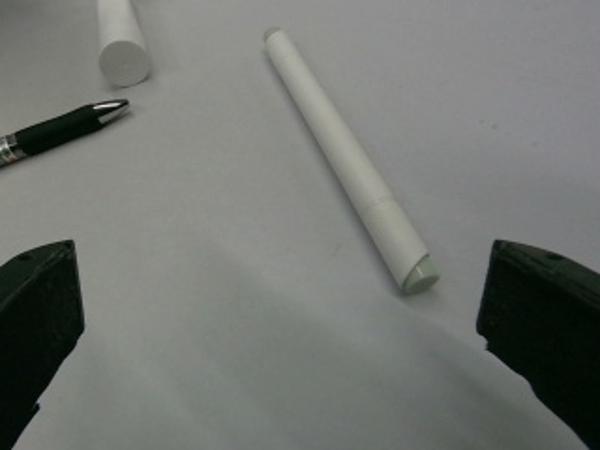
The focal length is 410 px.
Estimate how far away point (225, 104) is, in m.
0.190
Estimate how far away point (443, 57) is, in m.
0.183
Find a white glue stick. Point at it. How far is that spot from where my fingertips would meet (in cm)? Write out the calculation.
Where the fingertips would meet: pixel (273, 248), depth ~ 11.2 cm
White glue stick: pixel (392, 231), depth ~ 12.5 cm
Ahead = object depth - fingertip depth = 12.5 - 11.2 = 1.3 cm
Right of the fingertips ~ 3.8 cm
Down from the fingertips ~ -0.4 cm
Straight-line distance = sqrt(ahead**2 + right**2 + down**2) = sqrt(1.3**2 + 3.8**2 + (-0.4)**2) = 4.0 cm
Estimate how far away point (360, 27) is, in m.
0.206
